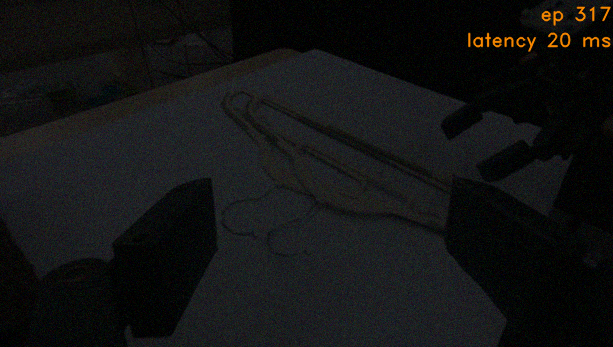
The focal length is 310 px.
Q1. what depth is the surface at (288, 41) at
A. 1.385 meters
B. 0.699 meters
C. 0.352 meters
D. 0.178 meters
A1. A

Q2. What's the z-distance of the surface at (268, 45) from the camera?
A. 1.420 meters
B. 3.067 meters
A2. A

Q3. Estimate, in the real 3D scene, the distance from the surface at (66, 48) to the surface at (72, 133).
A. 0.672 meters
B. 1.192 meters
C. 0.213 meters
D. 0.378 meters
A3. B

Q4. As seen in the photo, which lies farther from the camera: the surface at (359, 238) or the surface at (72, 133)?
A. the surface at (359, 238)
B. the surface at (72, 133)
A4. B

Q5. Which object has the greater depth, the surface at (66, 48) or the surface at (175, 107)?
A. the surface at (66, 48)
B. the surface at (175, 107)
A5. A

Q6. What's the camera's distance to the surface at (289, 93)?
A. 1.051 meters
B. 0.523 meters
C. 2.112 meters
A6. B

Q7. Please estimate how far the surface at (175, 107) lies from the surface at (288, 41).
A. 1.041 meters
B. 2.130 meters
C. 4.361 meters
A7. A

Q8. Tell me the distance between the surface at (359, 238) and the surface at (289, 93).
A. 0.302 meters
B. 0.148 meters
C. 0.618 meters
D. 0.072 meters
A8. A

